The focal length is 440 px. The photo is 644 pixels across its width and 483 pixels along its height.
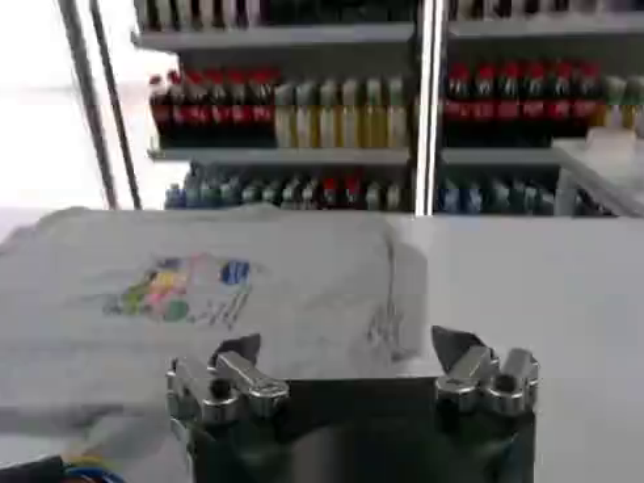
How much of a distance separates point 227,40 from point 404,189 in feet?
2.282

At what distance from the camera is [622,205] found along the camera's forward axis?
0.648 meters

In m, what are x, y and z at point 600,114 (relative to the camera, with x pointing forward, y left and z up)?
(1.065, -0.700, 0.318)

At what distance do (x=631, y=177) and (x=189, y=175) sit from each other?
1.271 m

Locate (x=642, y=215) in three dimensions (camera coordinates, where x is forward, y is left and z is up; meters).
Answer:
(0.587, -0.448, 0.036)

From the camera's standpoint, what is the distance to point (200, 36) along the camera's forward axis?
1.288 meters

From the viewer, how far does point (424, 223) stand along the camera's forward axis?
0.560 meters

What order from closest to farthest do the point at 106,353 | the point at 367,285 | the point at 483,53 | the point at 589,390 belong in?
the point at 589,390
the point at 106,353
the point at 367,285
the point at 483,53

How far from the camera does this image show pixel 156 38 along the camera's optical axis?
1304 mm

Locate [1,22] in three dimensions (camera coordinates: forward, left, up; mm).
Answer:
(2120, 1517, 1034)

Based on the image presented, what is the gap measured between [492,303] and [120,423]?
1.049 feet

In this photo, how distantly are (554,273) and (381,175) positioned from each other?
1.012 m

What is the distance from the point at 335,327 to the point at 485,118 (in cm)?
101.5

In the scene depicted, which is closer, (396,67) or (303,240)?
(303,240)

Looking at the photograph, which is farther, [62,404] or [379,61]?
[379,61]

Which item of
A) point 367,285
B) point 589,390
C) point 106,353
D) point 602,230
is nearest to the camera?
point 589,390

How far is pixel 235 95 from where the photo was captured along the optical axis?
137.6 cm

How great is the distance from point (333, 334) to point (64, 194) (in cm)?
259.7

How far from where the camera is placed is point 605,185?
2.400 ft

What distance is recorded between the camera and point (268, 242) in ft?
1.749

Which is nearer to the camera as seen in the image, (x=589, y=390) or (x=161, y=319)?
(x=589, y=390)

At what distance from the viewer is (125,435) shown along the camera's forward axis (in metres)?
0.287

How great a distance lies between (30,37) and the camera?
212.3cm
